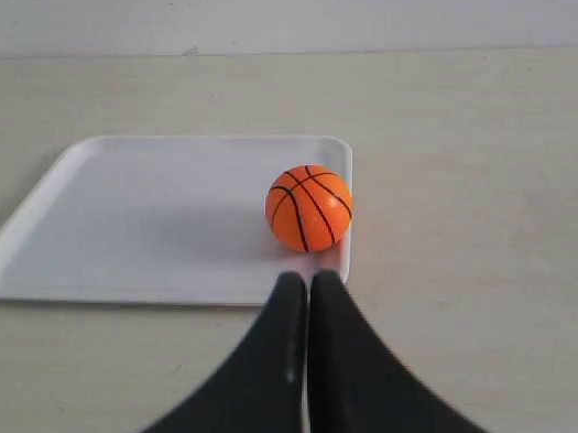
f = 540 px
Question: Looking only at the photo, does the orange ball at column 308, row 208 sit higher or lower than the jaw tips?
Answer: In the photo, the orange ball at column 308, row 208 appears higher than the jaw tips.

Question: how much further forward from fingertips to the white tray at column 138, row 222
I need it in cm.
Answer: Close to 28.4 centimetres.

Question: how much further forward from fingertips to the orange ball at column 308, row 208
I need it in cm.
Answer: Close to 21.6 centimetres.

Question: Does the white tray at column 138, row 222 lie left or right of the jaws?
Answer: Confirmed: left.

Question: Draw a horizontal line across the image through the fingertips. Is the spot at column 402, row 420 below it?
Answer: Yes.

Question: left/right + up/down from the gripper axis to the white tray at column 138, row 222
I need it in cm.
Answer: You'd move 13.2 centimetres left and 11.8 centimetres down.

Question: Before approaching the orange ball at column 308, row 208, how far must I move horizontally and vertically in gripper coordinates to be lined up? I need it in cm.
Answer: It's 0.1 centimetres right and 7.6 centimetres down.

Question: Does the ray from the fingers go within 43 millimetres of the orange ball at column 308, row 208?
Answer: No

